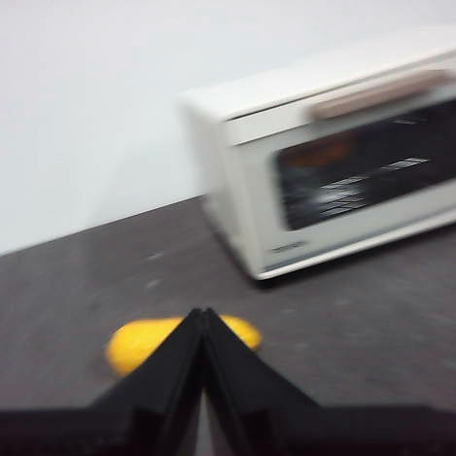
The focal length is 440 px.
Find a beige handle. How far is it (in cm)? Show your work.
Location: (422, 82)
Opposite edges: (312, 115), (448, 73)
Apparent span = √((448 - 312)² + (115 - 73)²) = 142 px
Real span ≈ 12.7 cm
Depth = focal length · real span / apparent span = 440 · 12.7 / 142 = 39.4 cm
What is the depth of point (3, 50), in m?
0.654
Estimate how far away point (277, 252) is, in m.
0.456
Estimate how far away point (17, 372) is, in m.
0.456
